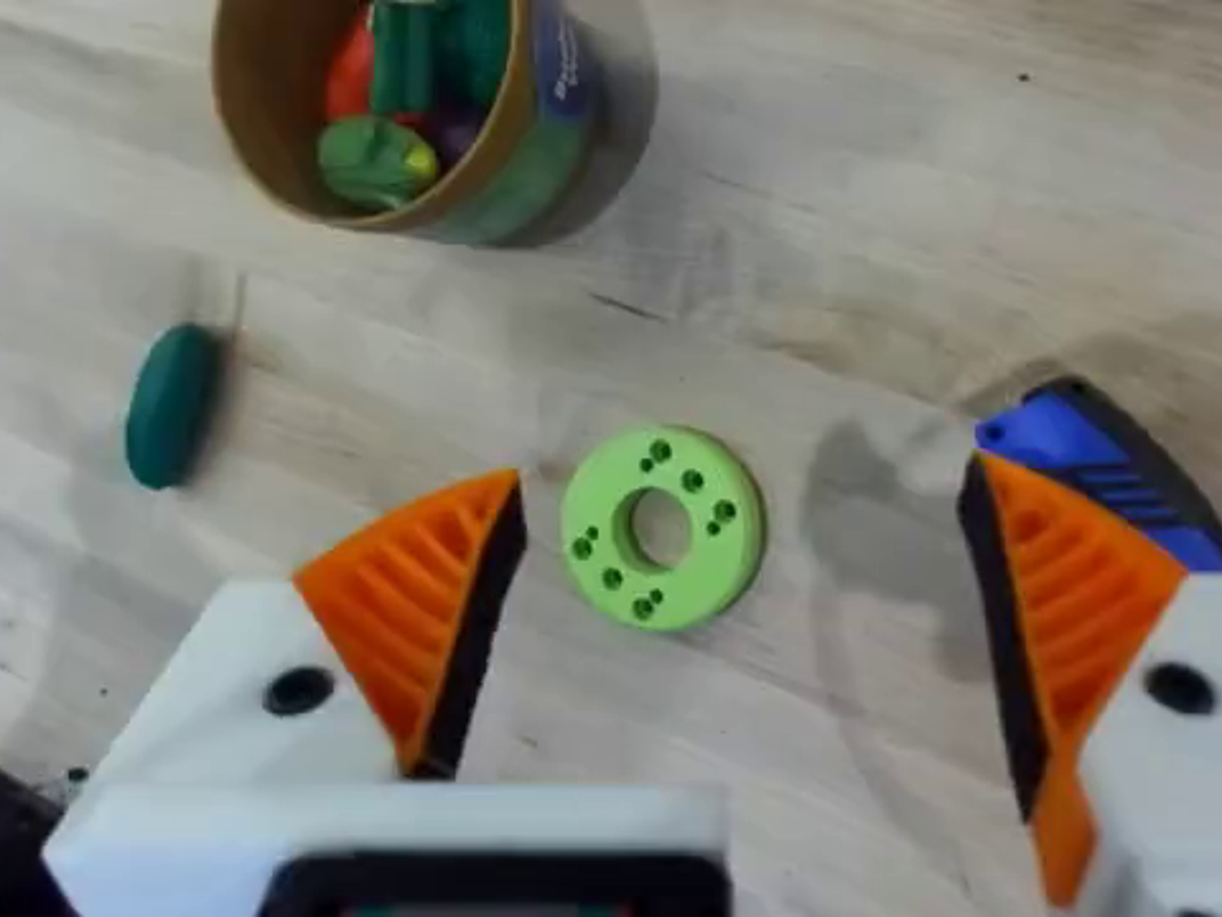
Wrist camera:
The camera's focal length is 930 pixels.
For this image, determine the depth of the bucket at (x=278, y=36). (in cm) ~38.8 centimeters
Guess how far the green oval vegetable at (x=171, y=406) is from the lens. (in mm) ~476 millimeters
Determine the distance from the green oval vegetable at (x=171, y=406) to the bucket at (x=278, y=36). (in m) ~0.199 meters
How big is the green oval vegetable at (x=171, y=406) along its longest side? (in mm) ~89 millimeters
